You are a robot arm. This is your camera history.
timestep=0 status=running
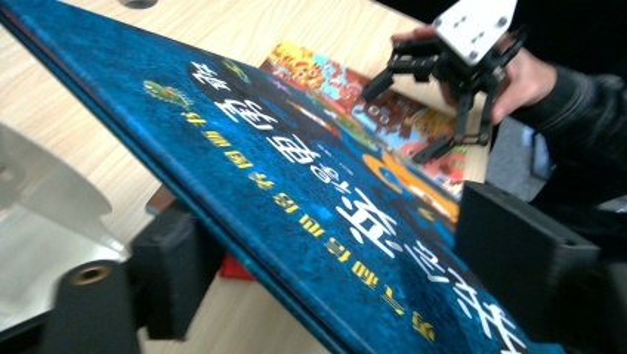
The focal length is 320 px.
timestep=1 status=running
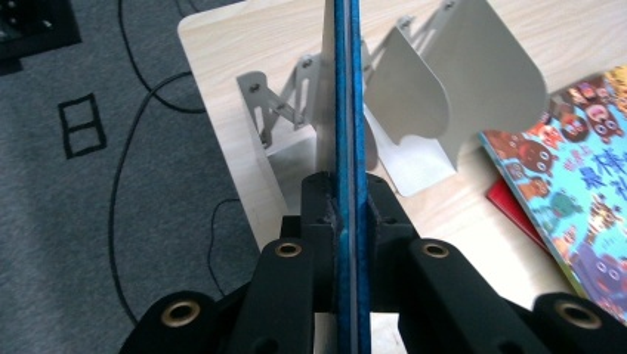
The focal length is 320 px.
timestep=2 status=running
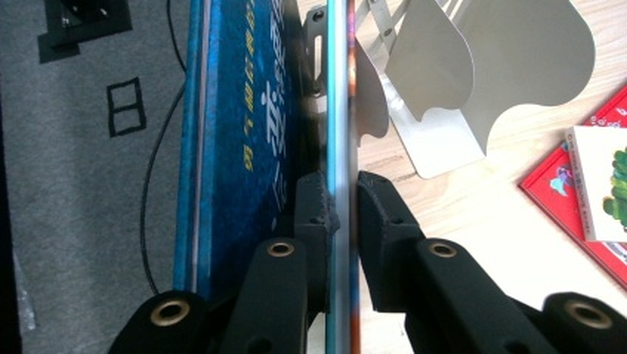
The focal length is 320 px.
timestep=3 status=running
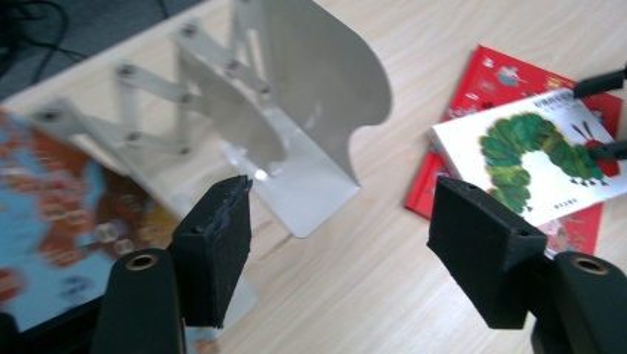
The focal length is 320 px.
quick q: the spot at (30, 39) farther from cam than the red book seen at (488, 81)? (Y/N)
Y.
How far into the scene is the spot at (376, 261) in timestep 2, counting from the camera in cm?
Roughly 8.3 cm.
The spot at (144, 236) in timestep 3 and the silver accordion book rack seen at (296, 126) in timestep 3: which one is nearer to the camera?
The spot at (144, 236) in timestep 3.
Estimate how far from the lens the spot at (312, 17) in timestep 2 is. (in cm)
Roughly 25.2 cm.
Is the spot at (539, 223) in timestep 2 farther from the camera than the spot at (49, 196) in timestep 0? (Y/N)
Y.
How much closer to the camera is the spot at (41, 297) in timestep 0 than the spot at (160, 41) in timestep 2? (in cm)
94.9 cm.
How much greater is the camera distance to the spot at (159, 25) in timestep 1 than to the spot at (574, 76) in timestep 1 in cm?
Roughly 69.6 cm.
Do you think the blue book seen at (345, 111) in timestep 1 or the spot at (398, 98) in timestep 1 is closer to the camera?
The blue book seen at (345, 111) in timestep 1.
